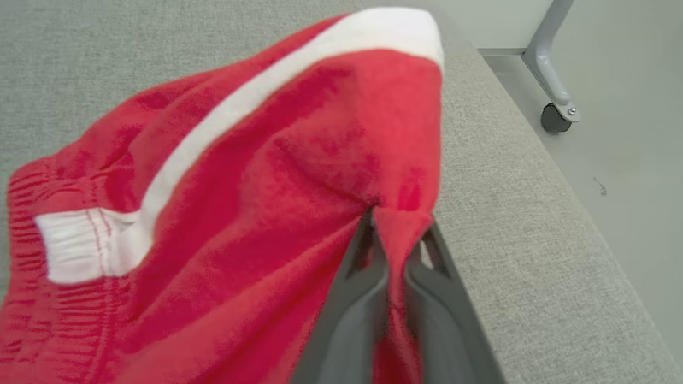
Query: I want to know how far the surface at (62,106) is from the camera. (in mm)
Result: About 213mm
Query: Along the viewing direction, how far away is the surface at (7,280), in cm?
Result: About 16cm
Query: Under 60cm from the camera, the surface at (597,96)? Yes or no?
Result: No
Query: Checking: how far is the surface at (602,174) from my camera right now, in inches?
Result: About 33in
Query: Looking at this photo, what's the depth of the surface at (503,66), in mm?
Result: About 926mm
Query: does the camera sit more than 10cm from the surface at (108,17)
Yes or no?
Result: Yes
